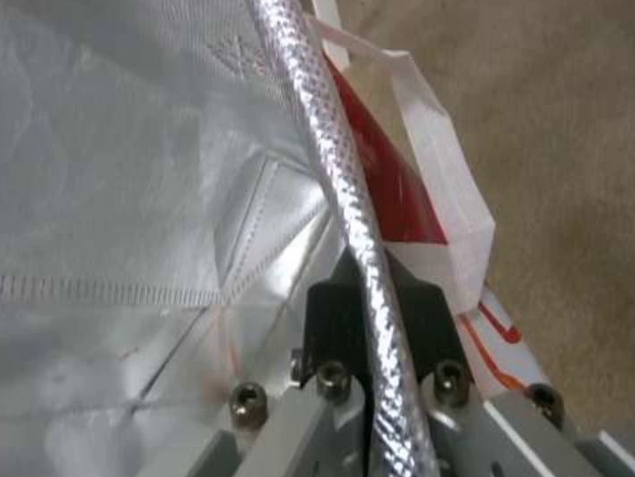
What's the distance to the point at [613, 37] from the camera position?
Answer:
Somewhere near 74.7 cm.
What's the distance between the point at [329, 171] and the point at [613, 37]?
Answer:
Straight line: 85.3 cm.
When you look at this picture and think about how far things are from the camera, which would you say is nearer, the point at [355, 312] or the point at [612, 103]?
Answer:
That's the point at [355, 312].
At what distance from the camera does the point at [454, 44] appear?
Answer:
It's roughly 93.2 cm from the lens.
